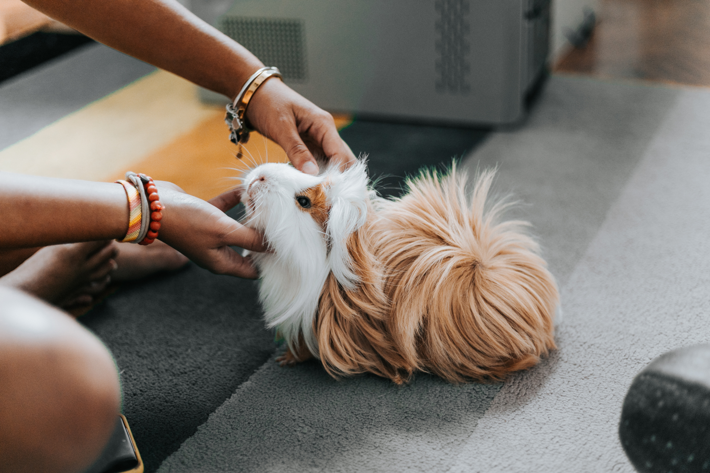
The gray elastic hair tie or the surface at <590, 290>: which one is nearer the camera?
the gray elastic hair tie
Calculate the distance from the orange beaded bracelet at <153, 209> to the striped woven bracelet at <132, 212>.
1.7 centimetres
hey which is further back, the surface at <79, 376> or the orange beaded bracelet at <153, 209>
the orange beaded bracelet at <153, 209>
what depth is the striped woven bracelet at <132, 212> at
68.4 centimetres
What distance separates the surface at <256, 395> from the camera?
77.4 centimetres
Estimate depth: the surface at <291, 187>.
73.1 centimetres
